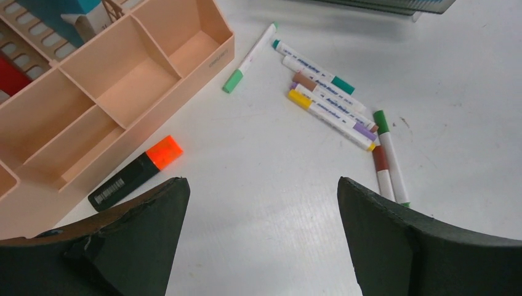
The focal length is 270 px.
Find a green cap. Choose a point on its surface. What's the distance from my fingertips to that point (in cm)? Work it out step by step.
Where the fingertips would meet: pixel (262, 183), depth ≈ 14.9 cm
Green cap: pixel (236, 77), depth ≈ 33.1 cm
Ahead = object depth - fingertip depth = 33.1 - 14.9 = 18.2 cm
Right of the fingertips ≈ -3.4 cm
Down from the fingertips ≈ -10.8 cm
Total distance = sqrt(ahead^2 + right^2 + down^2) = sqrt(18.2^2 + (-3.4)^2 + (-10.8)^2) = 21.4 cm
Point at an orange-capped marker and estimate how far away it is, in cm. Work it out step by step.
Pixel: (162, 154)
Edge pixels: (93, 205), (177, 143)
Span in pixels = sqrt((177 - 93)^2 + (205 - 143)^2) = 104 px
Actual span ≈ 10.4 cm
Distance = focal length * actual span / span in pixels = 270 * 10.4 / 104 = 27.0 cm
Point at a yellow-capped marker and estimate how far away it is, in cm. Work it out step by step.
Pixel: (317, 109)
Edge pixels: (291, 90), (374, 147)
Span in pixels = sqrt((374 - 291)^2 + (147 - 90)^2) = 101 px
Actual span ≈ 12.2 cm
Distance = focal length * actual span / span in pixels = 270 * 12.2 / 101 = 32.6 cm
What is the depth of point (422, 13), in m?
0.402
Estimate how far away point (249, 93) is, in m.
0.336
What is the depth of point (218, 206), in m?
0.292
